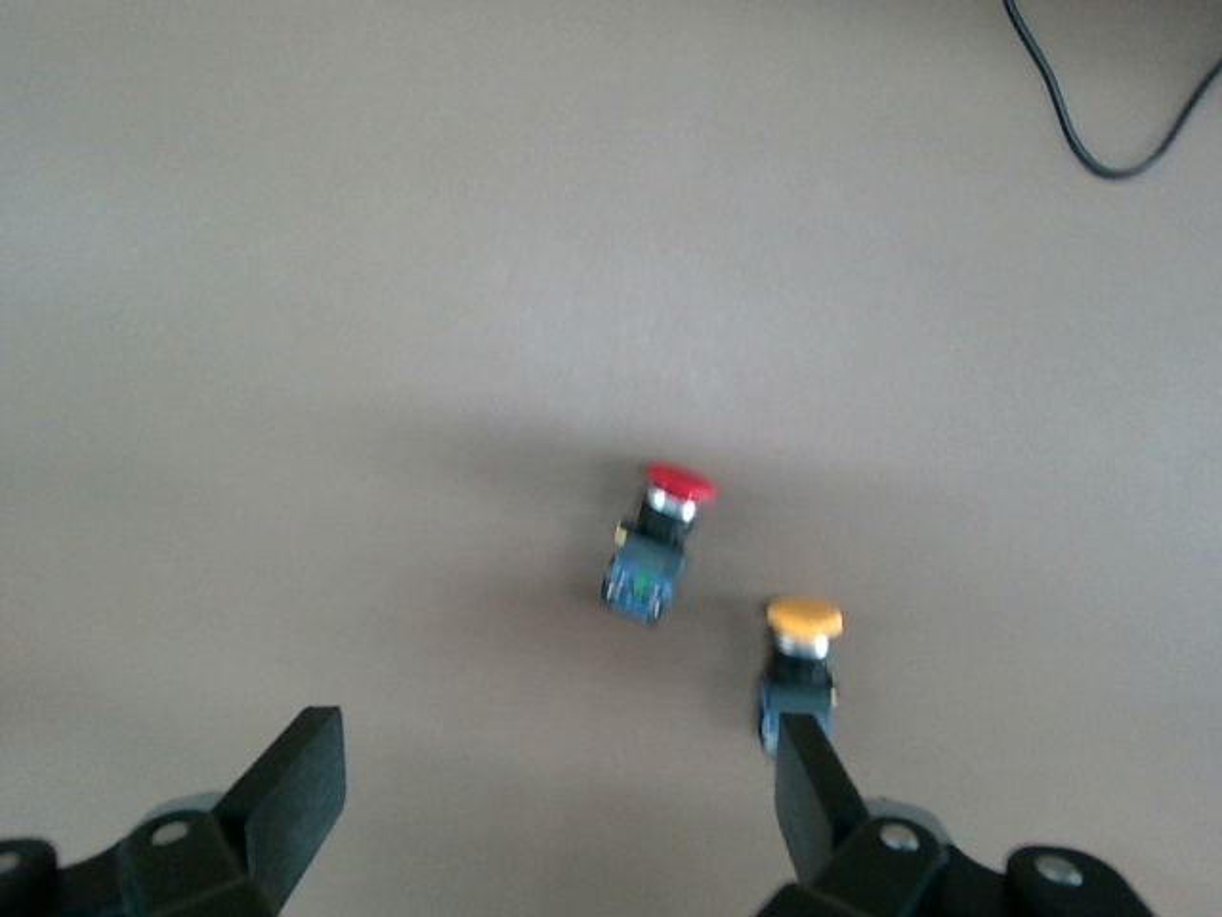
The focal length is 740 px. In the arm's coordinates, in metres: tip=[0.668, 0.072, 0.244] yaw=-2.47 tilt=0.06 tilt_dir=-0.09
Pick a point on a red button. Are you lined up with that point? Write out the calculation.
Red button: at (653, 535)
Going straight down, the gripper lands at: (613, 537)
Offset right in the picture ≈ 0.022 m
Offset up in the picture ≈ 0.004 m
Picture right, in the arm's axes = (cos(yaw), sin(yaw)) = (cos(-2.47), sin(-2.47)) = (-0.783, -0.622)
Picture up, in the arm's axes = (-sin(yaw), cos(yaw)) = (0.622, -0.783)
Move = offset right × picture right + offset up × picture up = 0.022 × (-0.783, -0.622) + 0.004 × (0.622, -0.783) = (-0.015, -0.017) m
Goal = tip + move = (0.668, 0.072) + (-0.015, -0.017) = (0.653, 0.055) m
Distance to move = √((-0.015)² + (-0.017)²) = 0.023 m
Lined up (within 0.02 m)? 0.023 ≥ 0.02, so no
